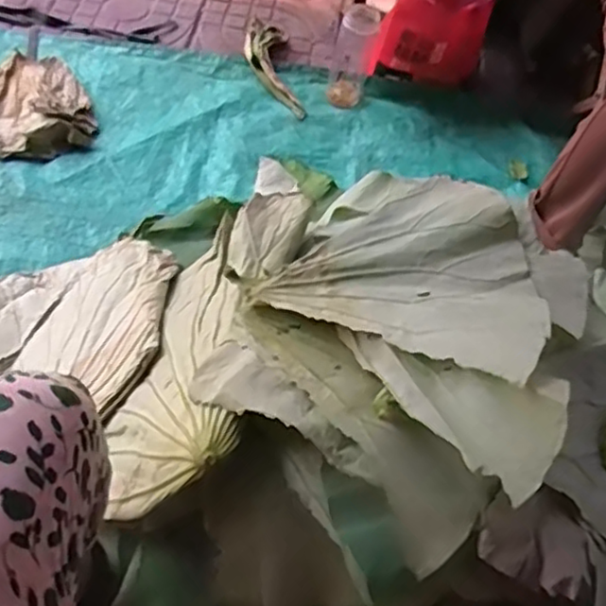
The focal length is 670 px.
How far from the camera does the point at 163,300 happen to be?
77.0 centimetres

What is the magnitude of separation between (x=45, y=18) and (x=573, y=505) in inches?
48.54

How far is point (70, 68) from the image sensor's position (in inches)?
45.89

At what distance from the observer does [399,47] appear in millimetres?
1207

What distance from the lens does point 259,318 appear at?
618mm

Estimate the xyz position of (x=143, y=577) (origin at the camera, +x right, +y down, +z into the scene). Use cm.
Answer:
(-16.3, 28.0, 67.1)

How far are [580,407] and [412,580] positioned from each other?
22.6 centimetres

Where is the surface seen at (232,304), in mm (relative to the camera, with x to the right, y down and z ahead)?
(-69, 2, 647)

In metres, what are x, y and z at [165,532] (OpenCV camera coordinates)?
(-0.138, 0.231, 0.662)

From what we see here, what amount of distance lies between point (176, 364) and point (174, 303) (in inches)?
4.59

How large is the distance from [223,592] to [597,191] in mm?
666

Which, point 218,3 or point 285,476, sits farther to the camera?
point 218,3

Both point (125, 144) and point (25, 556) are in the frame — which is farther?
point (125, 144)

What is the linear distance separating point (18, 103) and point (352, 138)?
1.871 ft

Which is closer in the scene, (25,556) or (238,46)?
(25,556)

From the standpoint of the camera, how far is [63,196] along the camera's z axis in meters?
1.043

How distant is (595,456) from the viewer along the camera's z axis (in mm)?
619

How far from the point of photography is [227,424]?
57.0 cm

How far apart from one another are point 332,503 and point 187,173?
69.5cm

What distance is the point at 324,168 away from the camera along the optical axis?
1.154 metres

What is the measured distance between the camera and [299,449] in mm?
595

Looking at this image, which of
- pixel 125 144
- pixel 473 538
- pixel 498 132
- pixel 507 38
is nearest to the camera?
pixel 473 538

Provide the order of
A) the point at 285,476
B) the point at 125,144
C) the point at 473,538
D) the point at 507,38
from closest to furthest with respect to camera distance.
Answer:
the point at 473,538 → the point at 285,476 → the point at 125,144 → the point at 507,38
